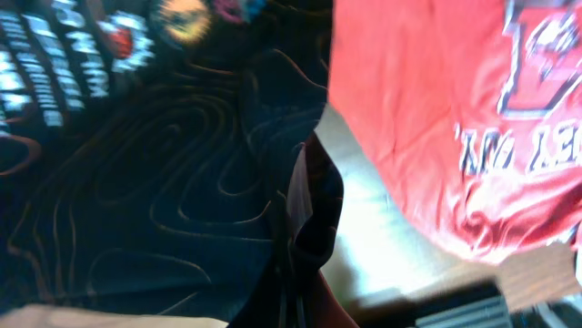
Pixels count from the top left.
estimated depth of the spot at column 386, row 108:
255 mm.
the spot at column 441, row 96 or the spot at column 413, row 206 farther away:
The spot at column 413, row 206.
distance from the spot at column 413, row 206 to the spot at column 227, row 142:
194 mm.
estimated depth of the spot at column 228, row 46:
243 mm.
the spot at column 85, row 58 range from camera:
245 mm.
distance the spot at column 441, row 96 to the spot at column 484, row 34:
56 mm.
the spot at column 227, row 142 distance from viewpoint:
267 mm.
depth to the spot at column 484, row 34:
236 mm.
